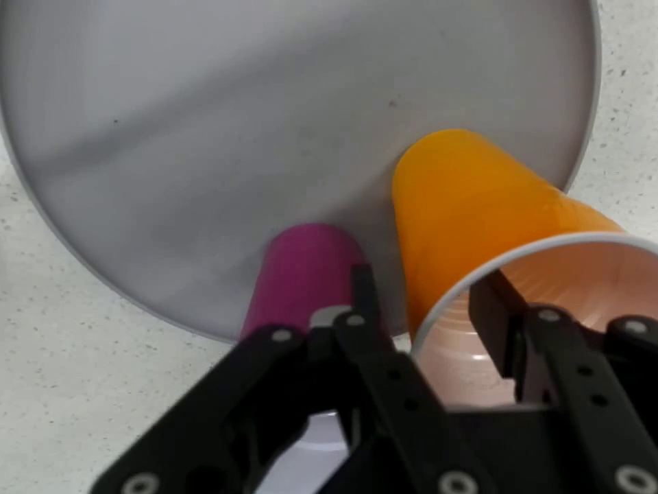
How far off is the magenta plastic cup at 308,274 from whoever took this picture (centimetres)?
21.9cm

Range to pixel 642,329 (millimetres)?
119mm

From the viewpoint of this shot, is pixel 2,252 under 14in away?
yes

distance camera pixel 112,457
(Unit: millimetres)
386mm

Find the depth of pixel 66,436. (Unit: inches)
14.5in

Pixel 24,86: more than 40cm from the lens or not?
no

